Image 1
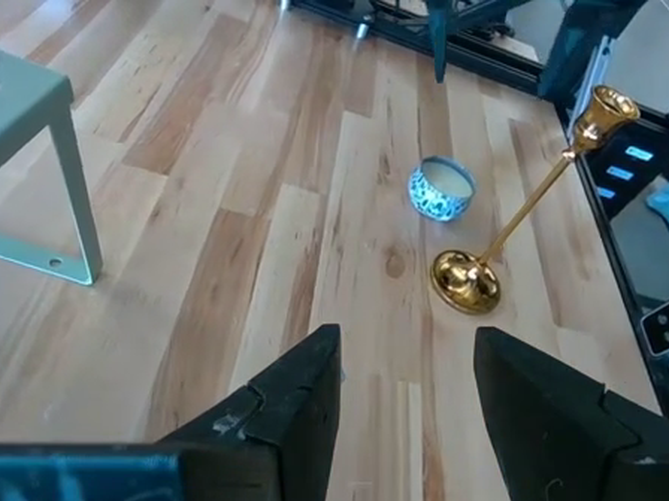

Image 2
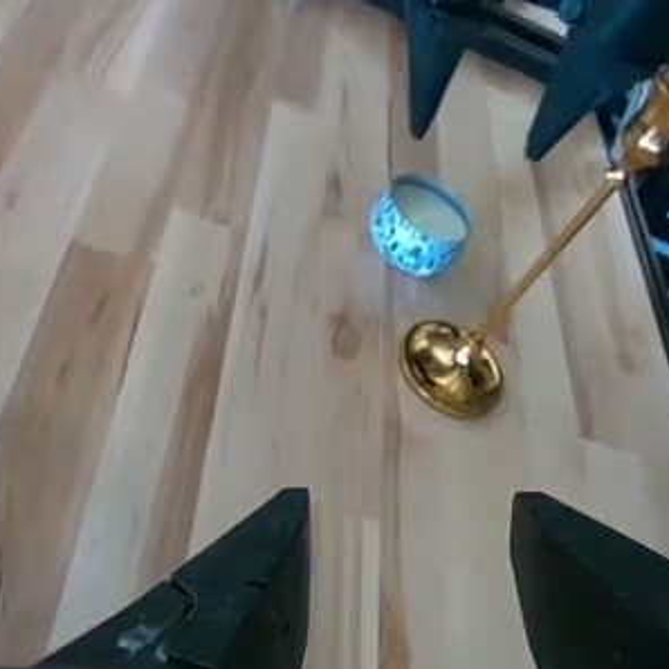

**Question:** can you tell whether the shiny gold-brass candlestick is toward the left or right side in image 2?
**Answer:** Right.

